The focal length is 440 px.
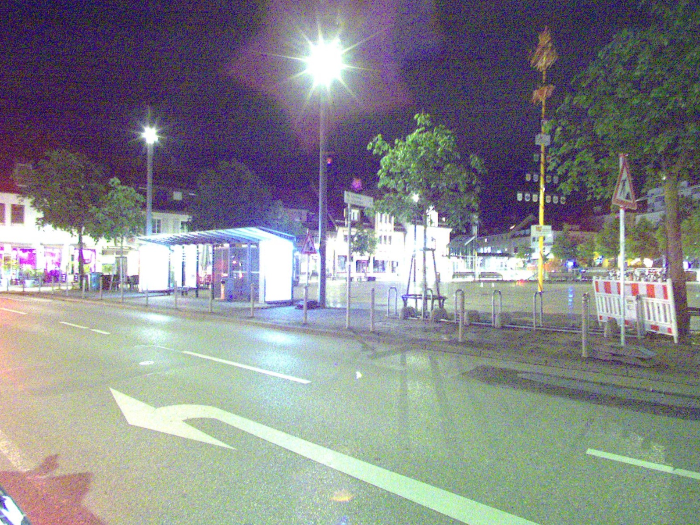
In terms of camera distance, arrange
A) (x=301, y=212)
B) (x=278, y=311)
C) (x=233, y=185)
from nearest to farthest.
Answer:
(x=278, y=311), (x=233, y=185), (x=301, y=212)

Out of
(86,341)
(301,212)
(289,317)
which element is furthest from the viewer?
(301,212)

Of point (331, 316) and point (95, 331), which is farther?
point (331, 316)

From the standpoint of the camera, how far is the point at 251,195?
35.8m

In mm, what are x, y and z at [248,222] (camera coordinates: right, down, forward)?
(-7864, -2963, 33249)

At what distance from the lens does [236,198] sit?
3155 centimetres

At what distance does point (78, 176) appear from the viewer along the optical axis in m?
28.4

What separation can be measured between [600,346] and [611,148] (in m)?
3.99

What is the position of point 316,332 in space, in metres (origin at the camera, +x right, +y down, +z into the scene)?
(-0.73, 1.47, 9.49)

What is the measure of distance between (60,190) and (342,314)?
67.8ft

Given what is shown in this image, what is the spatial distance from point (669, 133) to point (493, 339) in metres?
4.65

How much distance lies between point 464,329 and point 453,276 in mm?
30620

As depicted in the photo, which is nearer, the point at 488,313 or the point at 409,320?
the point at 409,320

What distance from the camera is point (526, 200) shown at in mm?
23270

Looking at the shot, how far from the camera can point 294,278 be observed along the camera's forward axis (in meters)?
15.3

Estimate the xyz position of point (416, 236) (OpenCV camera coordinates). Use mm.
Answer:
(9299, -3601, 62037)

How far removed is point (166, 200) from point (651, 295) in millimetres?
39740

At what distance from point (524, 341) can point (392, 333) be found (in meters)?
2.52

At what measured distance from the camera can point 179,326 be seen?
10657 millimetres

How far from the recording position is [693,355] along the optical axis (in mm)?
6984

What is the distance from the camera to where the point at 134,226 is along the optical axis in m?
22.8

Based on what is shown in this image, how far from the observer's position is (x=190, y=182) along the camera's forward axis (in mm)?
43674

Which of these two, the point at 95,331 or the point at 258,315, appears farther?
the point at 258,315
